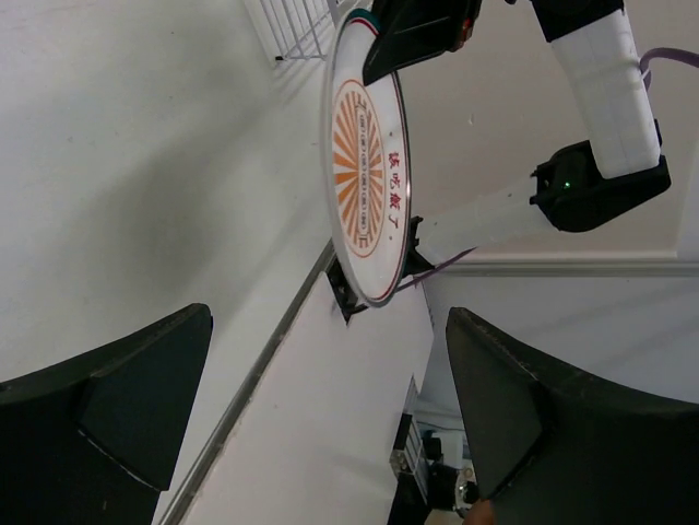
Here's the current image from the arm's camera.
Given 28 centimetres, is the point at (x=316, y=82) nearer the camera than that?
Options: Yes | No
No
nearer the camera? the point at (x=332, y=26) or the point at (x=135, y=473)
Options: the point at (x=135, y=473) | the point at (x=332, y=26)
the point at (x=135, y=473)
Would you say the point at (x=89, y=125) or the point at (x=206, y=286) is farther from the camera?
Options: the point at (x=89, y=125) | the point at (x=206, y=286)
the point at (x=206, y=286)
Tell me the distance between the camera and the point at (x=250, y=328).
Options: 31.8 centimetres | 131.3 centimetres | 51.0 centimetres | 81.9 centimetres
51.0 centimetres
How far back from the lens is the point at (x=68, y=325)?
Options: 31.6 centimetres | 46.7 centimetres
31.6 centimetres
What's the distance between the point at (x=89, y=125) and the point at (x=250, y=328)?
Options: 53.3 centimetres | 27.2 centimetres | 104.5 centimetres | 204.9 centimetres
27.2 centimetres
